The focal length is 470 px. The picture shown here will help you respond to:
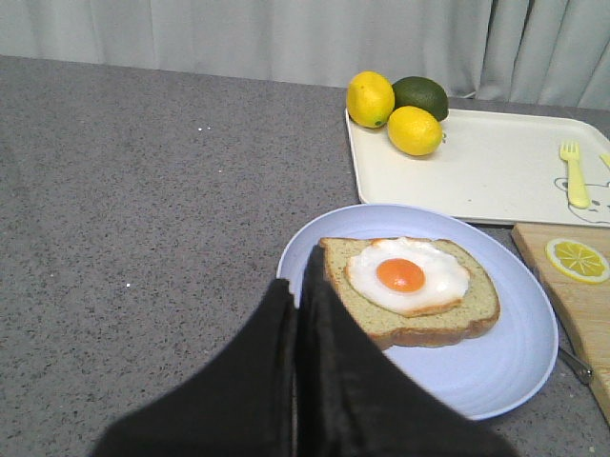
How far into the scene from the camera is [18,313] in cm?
36.9

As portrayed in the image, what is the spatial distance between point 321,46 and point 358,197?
0.329m

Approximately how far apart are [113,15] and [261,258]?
496 millimetres

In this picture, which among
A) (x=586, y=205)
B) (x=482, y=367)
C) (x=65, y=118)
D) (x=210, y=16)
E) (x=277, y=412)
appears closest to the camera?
(x=277, y=412)

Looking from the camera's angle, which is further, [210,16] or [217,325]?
[210,16]

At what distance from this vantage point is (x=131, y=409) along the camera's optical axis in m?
0.317

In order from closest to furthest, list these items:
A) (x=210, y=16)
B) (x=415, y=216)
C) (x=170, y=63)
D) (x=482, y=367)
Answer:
(x=482, y=367) → (x=415, y=216) → (x=210, y=16) → (x=170, y=63)

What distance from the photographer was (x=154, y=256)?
0.431 m

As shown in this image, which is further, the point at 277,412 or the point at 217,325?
the point at 217,325

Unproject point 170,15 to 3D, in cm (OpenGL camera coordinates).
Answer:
(-20.4, 28.9, -70.9)

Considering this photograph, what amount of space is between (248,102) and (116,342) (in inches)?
17.29

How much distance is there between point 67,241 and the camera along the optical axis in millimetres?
437

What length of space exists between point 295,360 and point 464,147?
595mm

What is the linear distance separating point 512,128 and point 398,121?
21.7cm

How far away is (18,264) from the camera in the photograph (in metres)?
0.410

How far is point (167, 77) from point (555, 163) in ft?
1.922

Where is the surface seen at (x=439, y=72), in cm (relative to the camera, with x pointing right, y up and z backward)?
(21.9, 22.0, -76.8)

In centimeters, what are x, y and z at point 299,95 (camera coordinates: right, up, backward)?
(-1.0, 17.7, -74.1)

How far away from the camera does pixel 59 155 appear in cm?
54.7

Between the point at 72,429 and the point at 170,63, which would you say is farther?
the point at 170,63

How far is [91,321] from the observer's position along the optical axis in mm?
370

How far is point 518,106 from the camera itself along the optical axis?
2.576 ft

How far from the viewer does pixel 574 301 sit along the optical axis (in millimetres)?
412
